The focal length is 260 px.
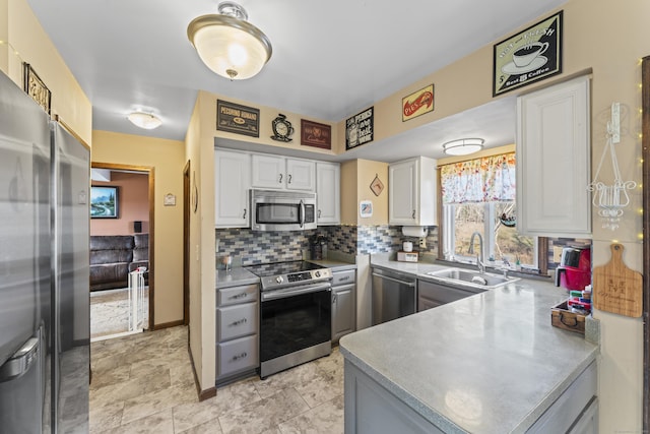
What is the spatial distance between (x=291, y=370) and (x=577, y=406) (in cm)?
211

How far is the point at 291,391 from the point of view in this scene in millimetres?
2209

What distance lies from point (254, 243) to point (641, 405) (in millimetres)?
2964

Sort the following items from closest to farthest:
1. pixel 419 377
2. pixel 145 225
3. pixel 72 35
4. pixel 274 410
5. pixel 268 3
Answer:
1. pixel 419 377
2. pixel 268 3
3. pixel 72 35
4. pixel 274 410
5. pixel 145 225

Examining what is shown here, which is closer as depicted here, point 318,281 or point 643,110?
point 643,110

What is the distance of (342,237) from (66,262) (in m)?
2.65

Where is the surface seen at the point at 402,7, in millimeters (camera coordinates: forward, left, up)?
(1302, -387, 1042)

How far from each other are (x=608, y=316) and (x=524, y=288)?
104 centimetres

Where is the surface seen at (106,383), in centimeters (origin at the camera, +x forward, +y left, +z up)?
(232, 194, -148)

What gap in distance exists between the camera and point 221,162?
246 cm

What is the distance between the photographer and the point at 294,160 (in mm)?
2889

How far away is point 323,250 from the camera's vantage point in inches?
137

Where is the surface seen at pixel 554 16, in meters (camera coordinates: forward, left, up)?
(1.29, -1.13, 0.98)

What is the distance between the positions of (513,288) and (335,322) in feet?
5.63

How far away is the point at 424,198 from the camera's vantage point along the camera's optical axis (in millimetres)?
2994

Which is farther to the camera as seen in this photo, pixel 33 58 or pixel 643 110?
pixel 33 58

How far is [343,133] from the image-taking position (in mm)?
2770

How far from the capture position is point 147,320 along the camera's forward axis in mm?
3645

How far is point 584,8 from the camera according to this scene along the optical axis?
1.19 metres

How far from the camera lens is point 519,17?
4.45 feet

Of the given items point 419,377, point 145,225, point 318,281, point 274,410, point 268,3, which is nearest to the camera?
point 419,377

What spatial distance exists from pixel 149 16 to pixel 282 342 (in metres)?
2.55
